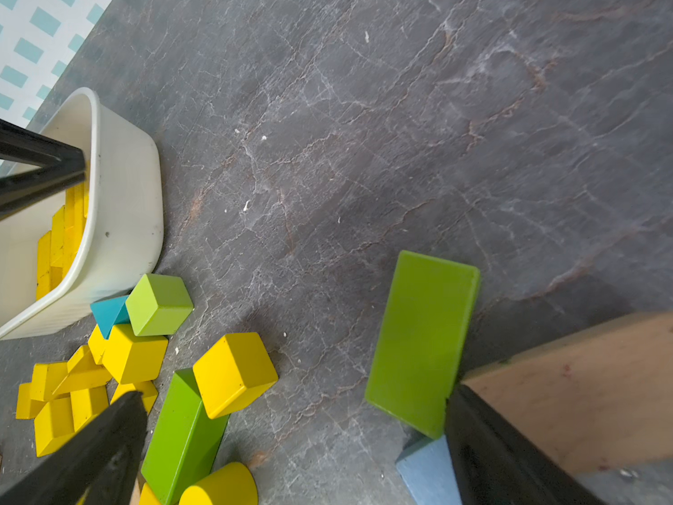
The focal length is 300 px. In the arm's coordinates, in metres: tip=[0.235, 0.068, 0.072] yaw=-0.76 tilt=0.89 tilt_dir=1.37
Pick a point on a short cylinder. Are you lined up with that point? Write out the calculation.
Short cylinder: at (217, 493)
Spot straight below the gripper: (367, 383)
Gap right in the picture ≈ -0.074 m
Gap up in the picture ≈ -0.053 m
Picture right, in the arm's axes = (cos(yaw), sin(yaw)) = (cos(-0.76), sin(-0.76)) = (0.725, -0.689)
Picture up, in the arm's axes = (-sin(yaw), cos(yaw)) = (0.689, 0.725)
Move = gap right * picture right + gap up * picture up = -0.074 * (0.725, -0.689) + (-0.053) * (0.689, 0.725) = (-0.090, 0.013) m
Target = tip + move = (0.235, 0.068) + (-0.090, 0.013) = (0.145, 0.081) m
Distance to move = sqrt((-0.090)^2 + 0.013^2) = 0.091 m
Lined up (within 0.02 m)? 0.091 >= 0.02, so no
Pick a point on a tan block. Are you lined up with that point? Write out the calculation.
Tan block: at (606, 391)
Spot straight below the gripper: (367, 383)
Gap right in the picture ≈ 0.080 m
Gap up in the picture ≈ 0.009 m (measured in the arm's xy plane; from this camera angle, the point appears below the landing spot)
Picture right, in the arm's axes = (cos(yaw), sin(yaw)) = (cos(-0.76), sin(-0.76)) = (0.725, -0.689)
Picture up, in the arm's axes = (-sin(yaw), cos(yaw)) = (0.689, 0.725)
Move = gap right * picture right + gap up * picture up = 0.080 * (0.725, -0.689) + 0.009 * (0.689, 0.725) = (0.064, -0.049) m
Target = tip + move = (0.235, 0.068) + (0.064, -0.049) = (0.299, 0.019) m
Distance to move = sqrt(0.064^2 + (-0.049)^2) = 0.081 m
Lined up (within 0.02 m)? 0.081 >= 0.02, so no
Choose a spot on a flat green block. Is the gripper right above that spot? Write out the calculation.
Flat green block: at (423, 341)
Spot straight below the gripper: (367, 383)
Gap right in the picture ≈ 0.034 m
Gap up in the picture ≈ 0.020 m
Picture right, in the arm's axes = (cos(yaw), sin(yaw)) = (cos(-0.76), sin(-0.76)) = (0.725, -0.689)
Picture up, in the arm's axes = (-sin(yaw), cos(yaw)) = (0.689, 0.725)
Move = gap right * picture right + gap up * picture up = 0.034 * (0.725, -0.689) + 0.020 * (0.689, 0.725) = (0.038, -0.009) m
Target = tip + move = (0.235, 0.068) + (0.038, -0.009) = (0.273, 0.059) m
Distance to move = sqrt(0.038^2 + (-0.009)^2) = 0.039 m
Lined up (within 0.02 m)? 0.039 >= 0.02, so no
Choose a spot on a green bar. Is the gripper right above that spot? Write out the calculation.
Green bar: at (189, 438)
Spot straight below the gripper: (367, 383)
Gap right in the picture ≈ -0.093 m
Gap up in the picture ≈ -0.032 m
Picture right, in the arm's axes = (cos(yaw), sin(yaw)) = (cos(-0.76), sin(-0.76)) = (0.725, -0.689)
Picture up, in the arm's axes = (-sin(yaw), cos(yaw)) = (0.689, 0.725)
Move = gap right * picture right + gap up * picture up = -0.093 * (0.725, -0.689) + (-0.032) * (0.689, 0.725) = (-0.089, 0.041) m
Target = tip + move = (0.235, 0.068) + (-0.089, 0.041) = (0.146, 0.109) m
Distance to move = sqrt((-0.089)^2 + 0.041^2) = 0.098 m
Lined up (within 0.02 m)? 0.098 >= 0.02, so no
